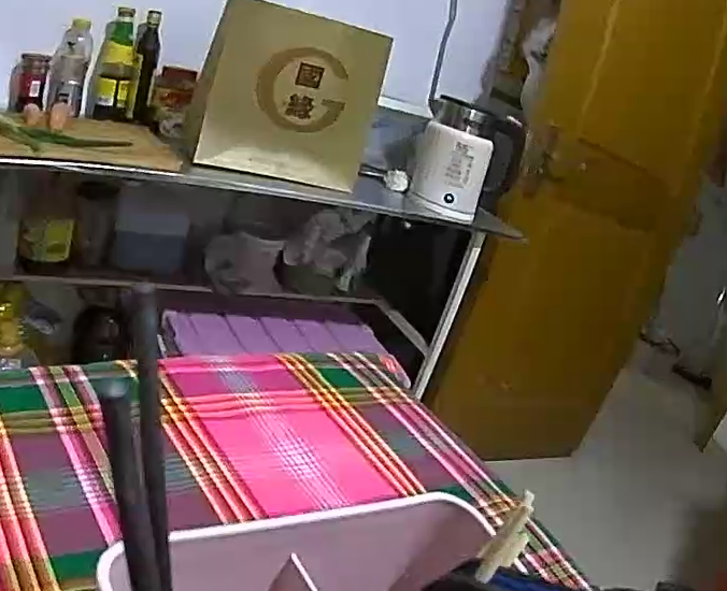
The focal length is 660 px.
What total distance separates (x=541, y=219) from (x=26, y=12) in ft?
4.023

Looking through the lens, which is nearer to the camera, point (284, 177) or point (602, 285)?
point (284, 177)

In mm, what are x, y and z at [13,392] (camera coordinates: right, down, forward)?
(-249, 63, 423)

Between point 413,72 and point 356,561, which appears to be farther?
point 413,72

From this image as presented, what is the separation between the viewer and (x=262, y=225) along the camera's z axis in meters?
1.592

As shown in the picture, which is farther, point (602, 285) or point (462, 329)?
point (602, 285)

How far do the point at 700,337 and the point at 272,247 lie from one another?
10.952 ft

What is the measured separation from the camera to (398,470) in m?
0.499

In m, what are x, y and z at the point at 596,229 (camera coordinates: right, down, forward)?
(0.637, -0.209, 1.725)

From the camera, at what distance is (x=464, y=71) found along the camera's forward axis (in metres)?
1.775

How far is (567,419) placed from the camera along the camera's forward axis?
2.107 meters

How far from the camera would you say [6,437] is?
376 mm

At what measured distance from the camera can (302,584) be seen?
0.206m

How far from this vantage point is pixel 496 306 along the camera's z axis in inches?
64.08

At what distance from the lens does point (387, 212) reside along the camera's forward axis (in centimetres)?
125.3

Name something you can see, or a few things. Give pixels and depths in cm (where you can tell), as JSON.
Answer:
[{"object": "yellow door", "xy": [628, 178], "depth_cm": 171.3}, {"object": "black chopstick", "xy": [151, 417]}, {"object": "pink divided utensil holder", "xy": [381, 516], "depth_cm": 22.8}, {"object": "gold box", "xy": [290, 94], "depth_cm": 109.9}]

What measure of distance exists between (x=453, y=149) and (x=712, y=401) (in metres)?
2.865

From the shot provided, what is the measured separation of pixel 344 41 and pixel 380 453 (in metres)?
0.807
